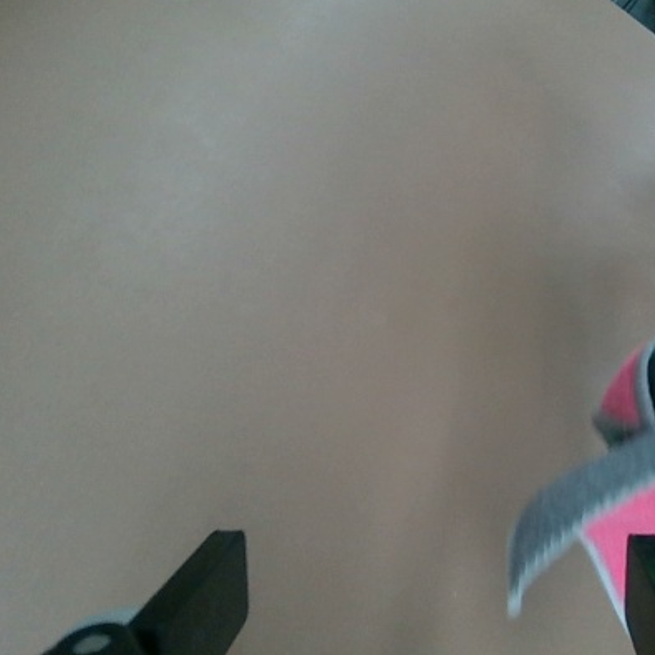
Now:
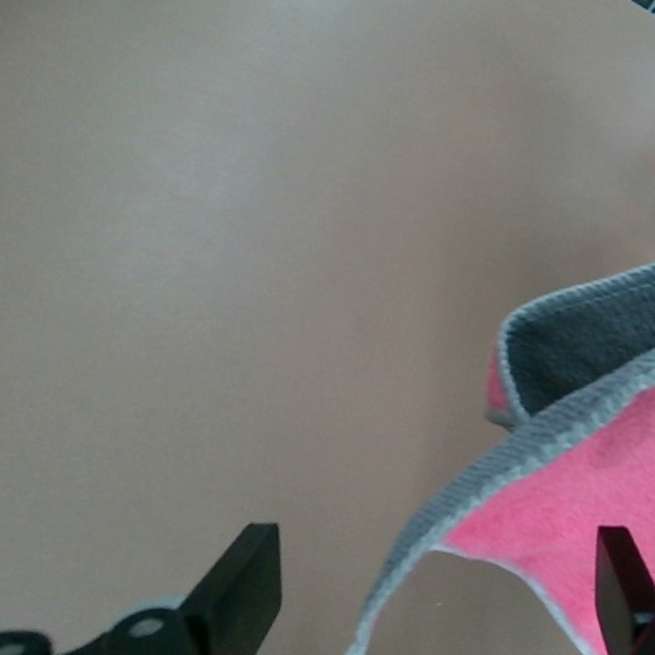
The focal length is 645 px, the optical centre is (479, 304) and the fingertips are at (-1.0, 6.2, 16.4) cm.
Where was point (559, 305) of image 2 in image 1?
out of view
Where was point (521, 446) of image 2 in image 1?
out of view
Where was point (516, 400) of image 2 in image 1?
[651, 414]
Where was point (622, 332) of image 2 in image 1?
out of view
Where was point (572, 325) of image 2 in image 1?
out of view
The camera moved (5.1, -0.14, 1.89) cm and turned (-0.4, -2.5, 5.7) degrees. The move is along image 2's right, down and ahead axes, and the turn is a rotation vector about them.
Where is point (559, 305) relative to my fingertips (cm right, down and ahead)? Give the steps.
In image 1: out of view, so can't triangulate
Depth by eye ≈ 17.7 cm
Right of the camera = (x - centre x) * depth / focal length = (559 - 479) * 17.7 / 645 = 2.2 cm
Down from the camera = (y - centre y) * depth / focal length = (305 - 304) * 17.7 / 645 = 0.0 cm
Offset = (right, down, depth) - fingertips = (2.2, 0.0, 17.7) - (-1.0, 6.2, 16.4) = (3.2, -6.2, 1.3) cm
Is that point where the fingertips would close? no
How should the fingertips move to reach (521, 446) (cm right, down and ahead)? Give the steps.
In image 1: out of view, so can't triangulate
Depth by eye ≈ 15.3 cm
Right of the camera = (x - centre x) * depth / focal length = (521 - 479) * 15.3 / 645 = 1.0 cm
Down from the camera = (y - centre y) * depth / focal length = (446 - 304) * 15.3 / 645 = 3.4 cm
Offset = (right, down, depth) - fingertips = (1.0, 3.4, 15.3) - (-1.0, 6.2, 16.4) = (2.0, -2.8, -1.1) cm
Is that point where the fingertips would close? no
